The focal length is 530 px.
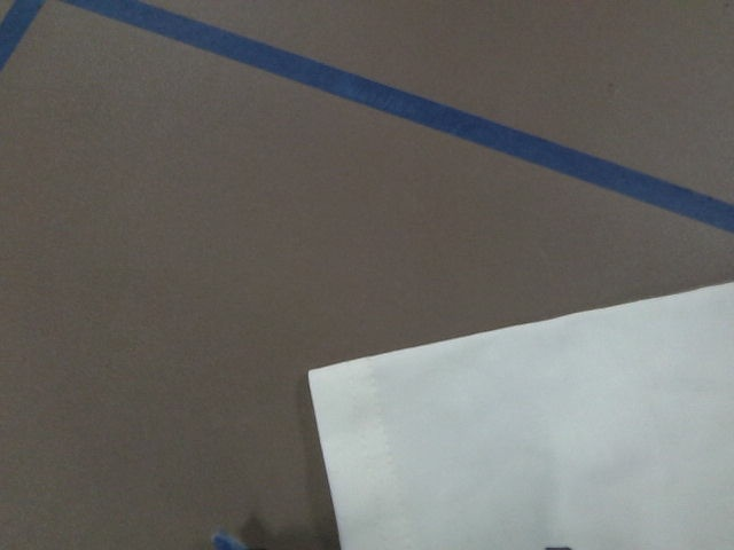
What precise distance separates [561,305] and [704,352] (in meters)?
0.046

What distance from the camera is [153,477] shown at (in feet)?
0.508

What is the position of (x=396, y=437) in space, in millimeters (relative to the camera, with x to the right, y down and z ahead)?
(8, 47, 158)

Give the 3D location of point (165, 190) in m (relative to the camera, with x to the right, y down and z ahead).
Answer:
(-0.067, -0.029, 0.177)

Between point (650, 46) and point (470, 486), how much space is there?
167mm

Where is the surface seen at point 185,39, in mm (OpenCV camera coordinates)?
(-65, -86, 191)

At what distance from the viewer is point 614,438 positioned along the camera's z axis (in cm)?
15.9

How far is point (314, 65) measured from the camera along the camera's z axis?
0.189 meters

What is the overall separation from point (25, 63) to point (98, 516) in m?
0.155

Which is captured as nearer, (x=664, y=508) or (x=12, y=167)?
(x=664, y=508)

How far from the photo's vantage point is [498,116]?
186mm

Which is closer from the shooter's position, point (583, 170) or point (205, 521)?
point (205, 521)

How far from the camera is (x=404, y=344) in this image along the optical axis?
166 mm

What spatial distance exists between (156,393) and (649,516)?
0.149 meters

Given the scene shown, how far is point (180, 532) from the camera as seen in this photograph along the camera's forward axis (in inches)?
5.96

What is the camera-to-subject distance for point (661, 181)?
7.10 inches

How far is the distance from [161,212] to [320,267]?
0.056m

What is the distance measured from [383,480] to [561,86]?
0.146 metres

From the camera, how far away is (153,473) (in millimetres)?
155

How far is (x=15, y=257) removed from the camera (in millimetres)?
170
